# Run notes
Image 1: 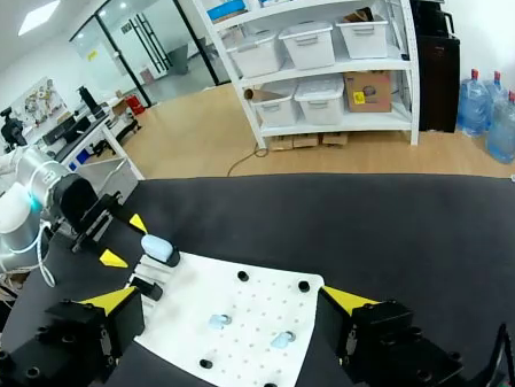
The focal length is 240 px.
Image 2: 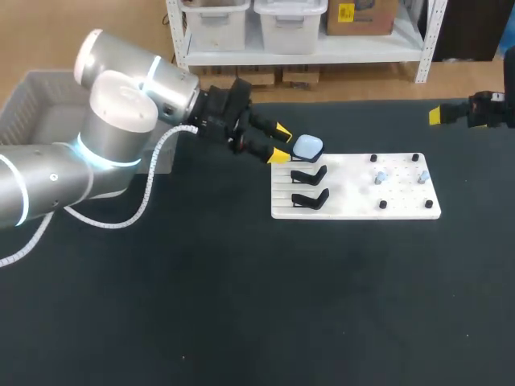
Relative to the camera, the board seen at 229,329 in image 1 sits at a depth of 0.8 feet.
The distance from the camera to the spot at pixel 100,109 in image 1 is 9.2 feet.
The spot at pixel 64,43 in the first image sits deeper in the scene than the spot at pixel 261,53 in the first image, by 5.3 feet.
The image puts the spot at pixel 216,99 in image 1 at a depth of 10.0 feet.
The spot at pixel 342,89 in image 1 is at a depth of 4.5 feet.
